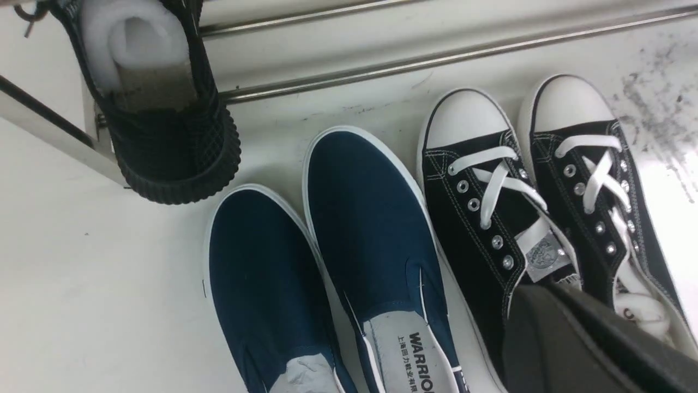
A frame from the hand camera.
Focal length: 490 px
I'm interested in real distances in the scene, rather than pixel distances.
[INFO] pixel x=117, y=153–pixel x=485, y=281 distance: 0.274 metres.
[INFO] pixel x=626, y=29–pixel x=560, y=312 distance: 0.518 metres.
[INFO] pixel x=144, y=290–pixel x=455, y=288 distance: 0.269 metres.
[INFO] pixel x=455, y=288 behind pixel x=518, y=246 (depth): 0.070 metres.
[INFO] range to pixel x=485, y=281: 0.368 metres.
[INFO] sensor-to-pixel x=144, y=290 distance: 0.430 metres.
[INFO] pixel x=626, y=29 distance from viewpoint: 0.513 metres.
